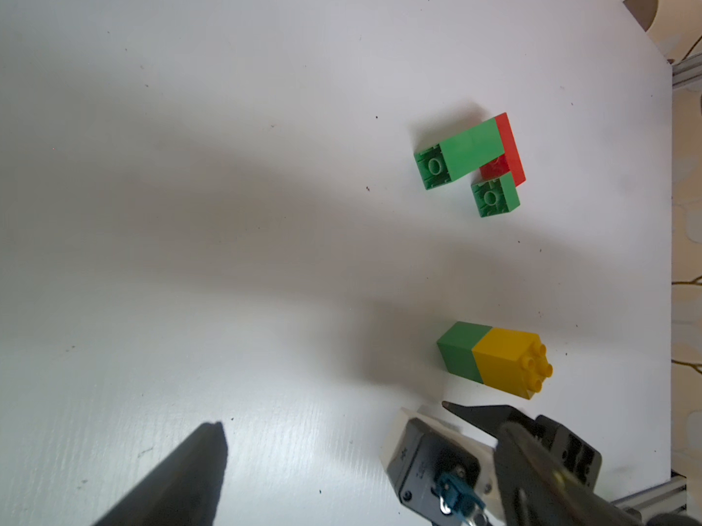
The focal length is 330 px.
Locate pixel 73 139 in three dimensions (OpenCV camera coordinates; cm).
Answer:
(-14.0, -5.9, 16.8)

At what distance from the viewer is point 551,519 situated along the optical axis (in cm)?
6.8

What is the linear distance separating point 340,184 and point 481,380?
17.9cm

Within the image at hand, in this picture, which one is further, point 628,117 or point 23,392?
point 628,117

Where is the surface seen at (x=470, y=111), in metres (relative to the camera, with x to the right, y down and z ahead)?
(0.117, -0.140, 0.314)

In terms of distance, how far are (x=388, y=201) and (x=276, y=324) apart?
124 millimetres

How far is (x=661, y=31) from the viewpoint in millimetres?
563

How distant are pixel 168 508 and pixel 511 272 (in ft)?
1.101

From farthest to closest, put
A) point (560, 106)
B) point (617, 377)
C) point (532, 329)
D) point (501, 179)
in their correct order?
point (617, 377)
point (560, 106)
point (532, 329)
point (501, 179)

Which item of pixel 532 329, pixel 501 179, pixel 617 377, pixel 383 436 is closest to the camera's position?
pixel 383 436

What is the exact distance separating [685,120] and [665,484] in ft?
2.077

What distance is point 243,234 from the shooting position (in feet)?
0.677

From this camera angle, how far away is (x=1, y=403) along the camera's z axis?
0.154 meters

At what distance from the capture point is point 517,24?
14.10 inches

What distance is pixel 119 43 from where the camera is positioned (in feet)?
0.586

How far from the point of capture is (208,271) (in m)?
0.196

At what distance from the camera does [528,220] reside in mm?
353

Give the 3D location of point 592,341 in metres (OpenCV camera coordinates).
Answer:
(0.309, 0.094, 0.409)

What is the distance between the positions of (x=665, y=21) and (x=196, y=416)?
34.44 inches

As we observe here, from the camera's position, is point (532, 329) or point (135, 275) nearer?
point (135, 275)

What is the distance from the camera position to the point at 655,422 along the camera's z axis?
1.613 ft

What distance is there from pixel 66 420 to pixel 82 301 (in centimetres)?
5.4

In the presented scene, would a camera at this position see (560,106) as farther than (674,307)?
No
